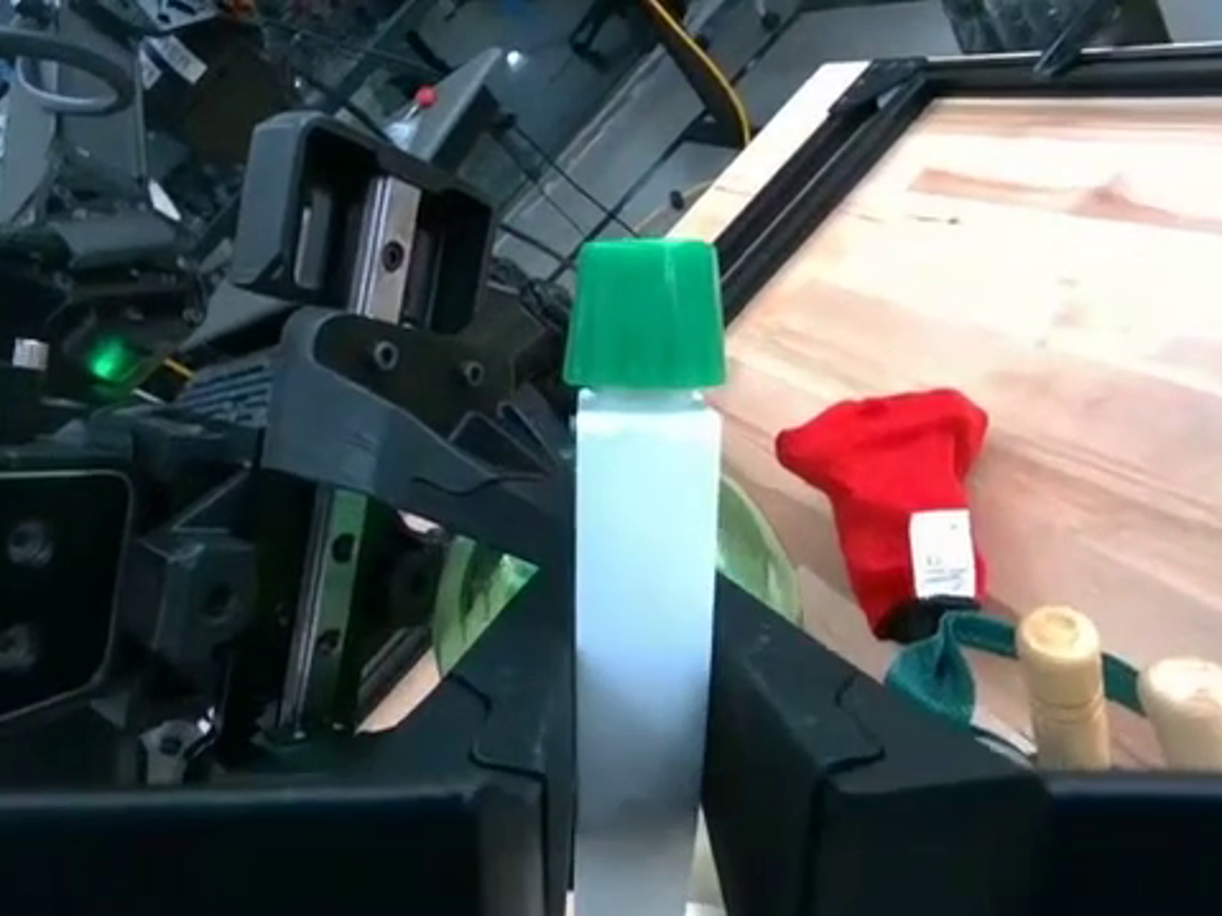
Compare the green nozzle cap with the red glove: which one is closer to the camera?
Looks like the green nozzle cap.

